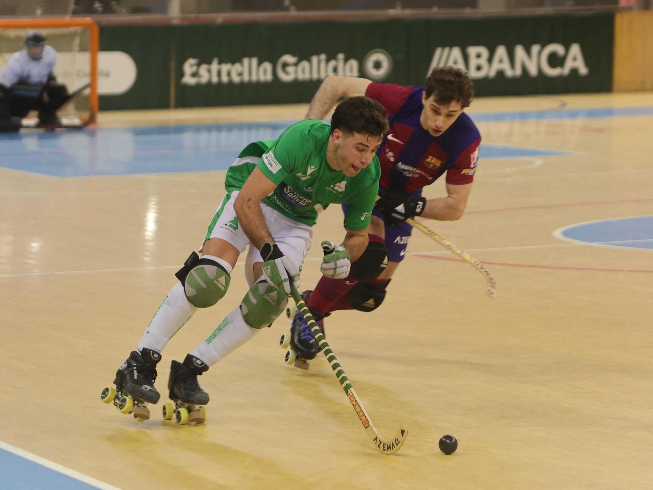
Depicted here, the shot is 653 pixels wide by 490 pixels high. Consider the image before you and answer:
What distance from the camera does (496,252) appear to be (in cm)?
1919

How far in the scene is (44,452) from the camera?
970cm

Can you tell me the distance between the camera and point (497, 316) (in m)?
15.0

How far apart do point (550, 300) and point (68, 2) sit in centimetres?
3007

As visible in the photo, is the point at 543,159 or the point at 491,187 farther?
the point at 543,159

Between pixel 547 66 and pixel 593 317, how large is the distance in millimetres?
37633

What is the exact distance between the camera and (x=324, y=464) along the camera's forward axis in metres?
9.55

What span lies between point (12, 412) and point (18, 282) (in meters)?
5.87

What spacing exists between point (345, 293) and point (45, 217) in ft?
29.8

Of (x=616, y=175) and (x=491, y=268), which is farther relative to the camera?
(x=616, y=175)

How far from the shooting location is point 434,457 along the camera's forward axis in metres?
9.76

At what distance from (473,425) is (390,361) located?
239 centimetres

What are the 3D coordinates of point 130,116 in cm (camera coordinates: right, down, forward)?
(-373, -243, 4375)

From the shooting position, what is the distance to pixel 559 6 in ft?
173

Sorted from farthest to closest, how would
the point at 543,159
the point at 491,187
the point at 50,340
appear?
1. the point at 543,159
2. the point at 491,187
3. the point at 50,340

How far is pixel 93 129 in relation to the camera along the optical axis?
39126mm

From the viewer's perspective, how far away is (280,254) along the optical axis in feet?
34.1

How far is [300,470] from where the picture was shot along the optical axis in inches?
370

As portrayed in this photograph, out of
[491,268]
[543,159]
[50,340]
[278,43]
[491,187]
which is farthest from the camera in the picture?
[278,43]

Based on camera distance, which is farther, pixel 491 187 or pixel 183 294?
pixel 491 187

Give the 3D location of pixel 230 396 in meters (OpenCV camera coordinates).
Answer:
(-0.48, 0.76, 11.57)

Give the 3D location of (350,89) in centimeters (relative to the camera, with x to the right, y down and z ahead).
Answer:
(15, -94, 1391)

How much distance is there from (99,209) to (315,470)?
46.4ft
